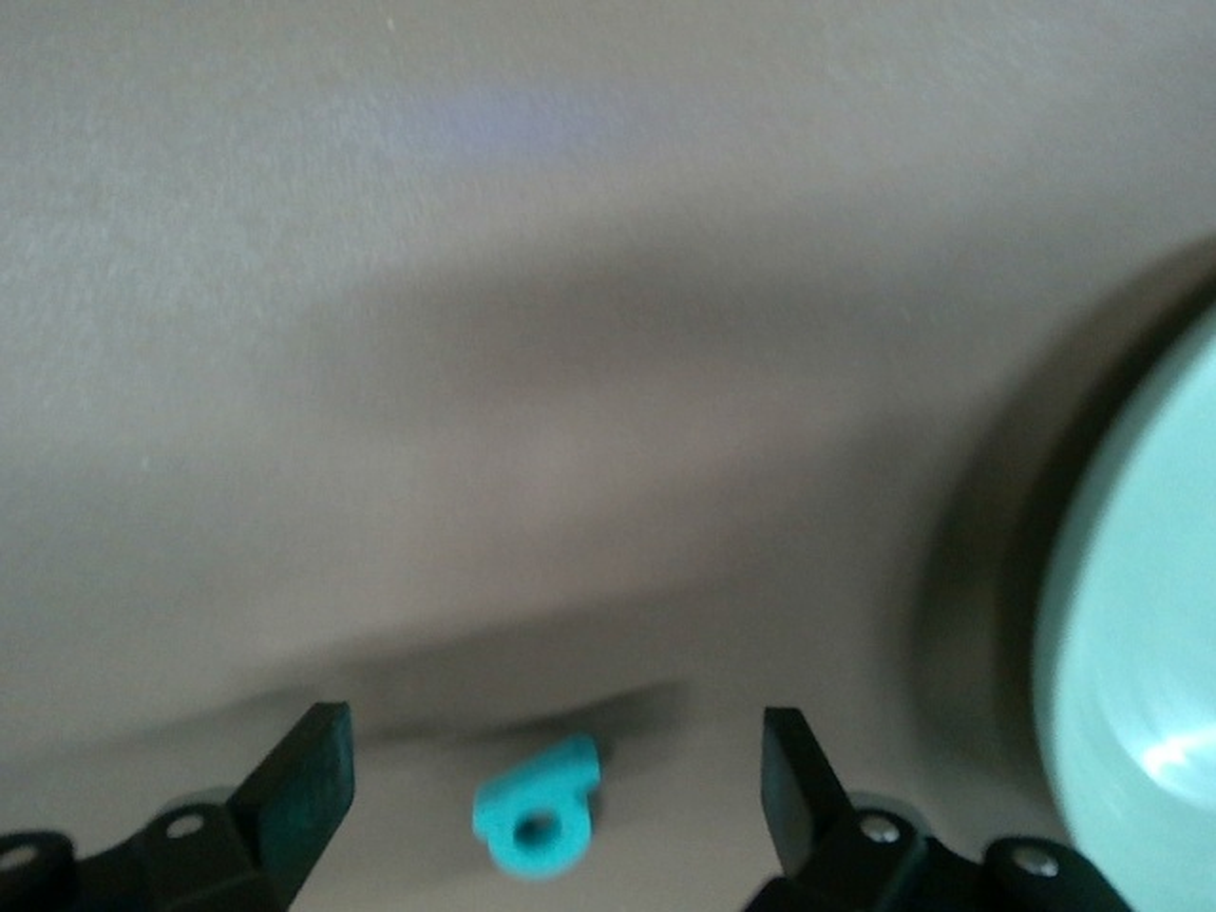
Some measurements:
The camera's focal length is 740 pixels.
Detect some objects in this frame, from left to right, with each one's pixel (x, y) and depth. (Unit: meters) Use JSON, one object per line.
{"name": "turquoise plastic ring part", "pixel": [534, 819], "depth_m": 0.175}
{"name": "light turquoise bowl", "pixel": [1125, 660], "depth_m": 0.176}

